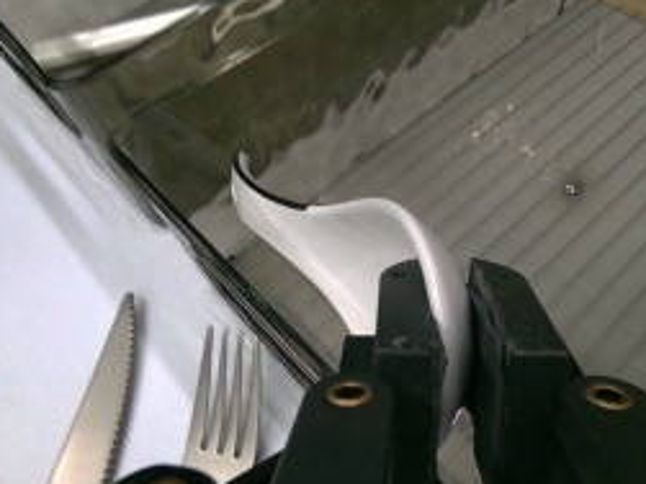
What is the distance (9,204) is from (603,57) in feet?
0.90

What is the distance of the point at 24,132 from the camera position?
288mm

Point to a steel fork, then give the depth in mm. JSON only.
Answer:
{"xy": [222, 390], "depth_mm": 192}

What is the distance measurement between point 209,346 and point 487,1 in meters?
0.20

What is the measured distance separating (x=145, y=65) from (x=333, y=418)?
154 mm

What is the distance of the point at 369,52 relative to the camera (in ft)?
0.77

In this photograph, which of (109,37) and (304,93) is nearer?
(304,93)

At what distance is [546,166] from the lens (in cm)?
22.1

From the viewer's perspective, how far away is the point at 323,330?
0.652 feet

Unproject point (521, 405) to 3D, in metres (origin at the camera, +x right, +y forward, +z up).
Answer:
(0.026, 0.069, -0.021)

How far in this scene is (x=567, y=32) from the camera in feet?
0.86

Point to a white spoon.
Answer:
(348, 245)

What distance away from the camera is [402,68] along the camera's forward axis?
248 millimetres

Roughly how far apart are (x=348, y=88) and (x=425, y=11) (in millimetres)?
49

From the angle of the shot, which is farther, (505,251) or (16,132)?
(16,132)

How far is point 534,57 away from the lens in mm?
256

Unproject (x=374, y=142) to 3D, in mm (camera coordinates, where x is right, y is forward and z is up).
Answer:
(23, 242, 43)

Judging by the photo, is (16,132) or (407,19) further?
(16,132)

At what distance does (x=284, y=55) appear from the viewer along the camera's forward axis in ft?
0.70

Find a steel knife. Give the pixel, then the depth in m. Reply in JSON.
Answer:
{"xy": [88, 428], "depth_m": 0.193}
